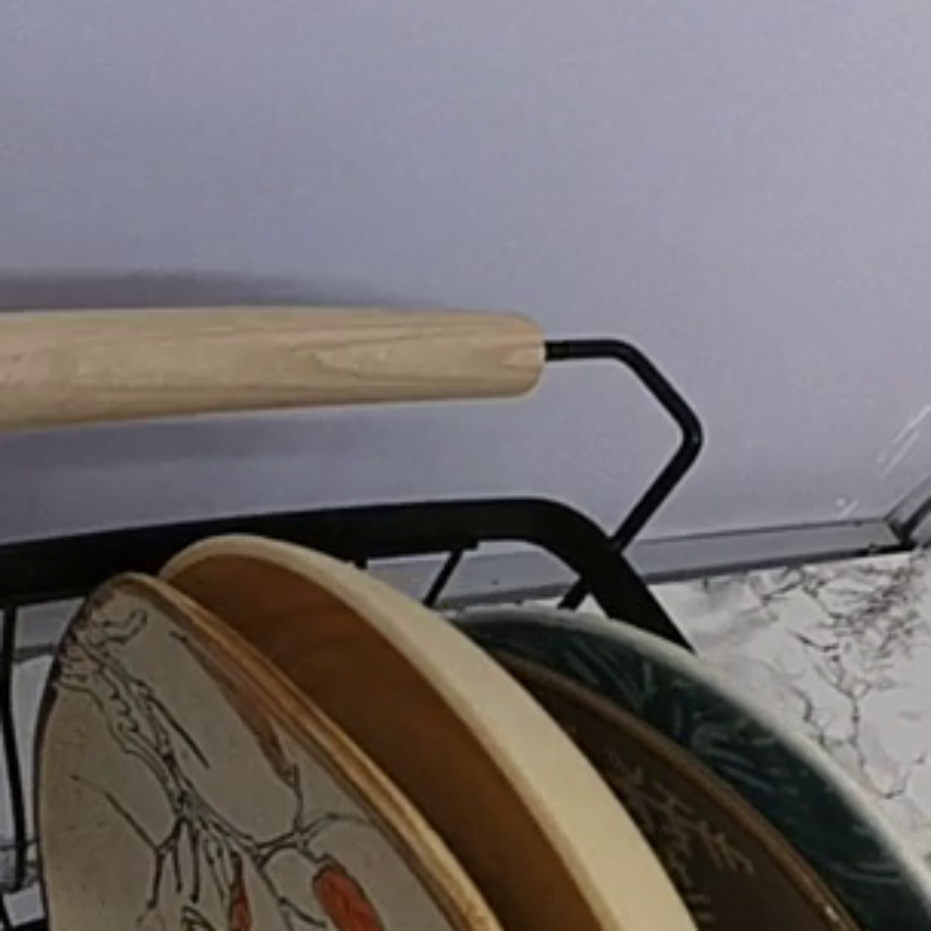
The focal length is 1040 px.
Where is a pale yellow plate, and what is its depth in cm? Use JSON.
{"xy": [595, 920], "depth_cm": 10.0}
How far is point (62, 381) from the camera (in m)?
0.147
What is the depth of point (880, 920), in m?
0.127
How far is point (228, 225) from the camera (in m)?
0.271
